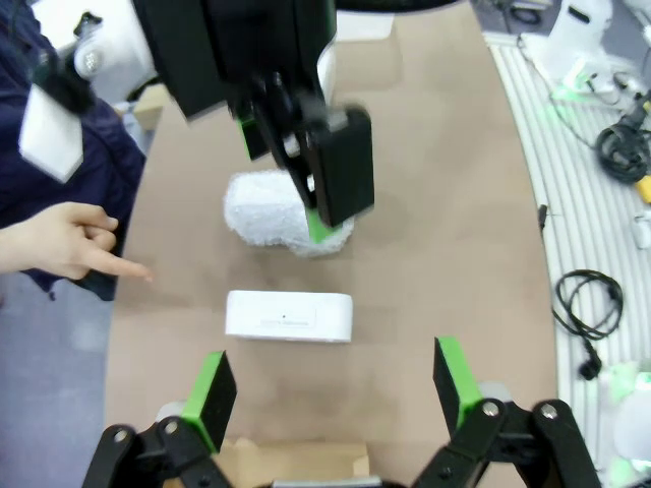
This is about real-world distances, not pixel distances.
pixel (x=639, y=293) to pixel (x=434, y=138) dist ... 51.1 centimetres.
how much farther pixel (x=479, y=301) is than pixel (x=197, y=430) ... 32.8 centimetres.
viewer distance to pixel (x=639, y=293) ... 53.5 centimetres.
